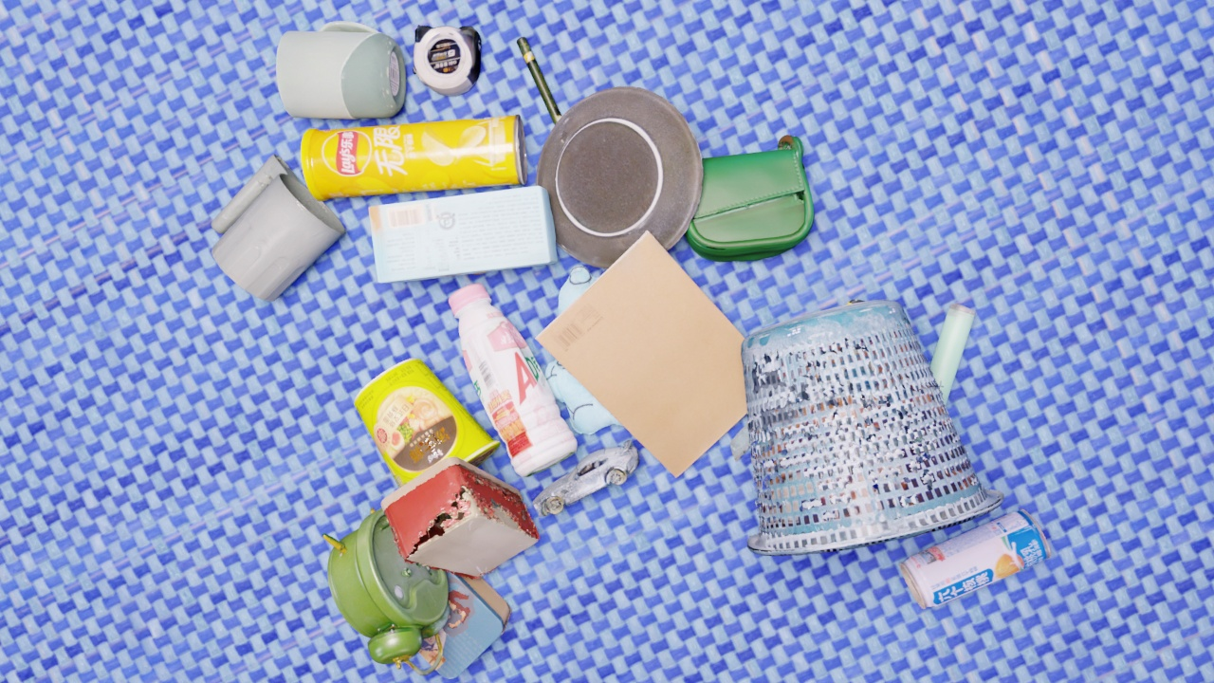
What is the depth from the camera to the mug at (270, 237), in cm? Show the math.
Edges: (225, 274), (309, 192)
True size parallel to the image plane ≈ 11.9 cm
Size in pixels = √((309 − 225)² + (274 − 192)²) = 117 px
Focal length ≈ 870 px
Depth = focal length × true size / size in pixels = 870 × 11.9 / 117 = 88.5 cm
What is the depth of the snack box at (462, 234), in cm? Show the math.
Edges: (372, 246), (554, 224)
True size parallel to the image plane ≈ 17.9 cm
Size in pixels = √((554 − 372)² + (246 − 224)²) = 183 px
Depth = focal length × true size / size in pixels = 870 × 17.9 / 183 = 85.1 cm
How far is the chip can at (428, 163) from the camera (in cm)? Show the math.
Edges: (300, 165), (524, 149)
True size parallel to the image plane ≈ 22.4 cm
Size in pixels = √((524 − 300)² + (165 − 149)²) = 225 px
Depth = focal length × true size / size in pixels = 870 × 22.4 / 225 = 86.6 cm
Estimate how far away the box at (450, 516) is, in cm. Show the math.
Edges: (404, 558), (516, 489)
True size parallel to the image plane ≈ 12.6 cm
Size in pixels = √((516 − 404)² + (558 − 489)²) = 132 px
Depth = focal length × true size / size in pixels = 870 × 12.6 / 132 = 83.0 cm
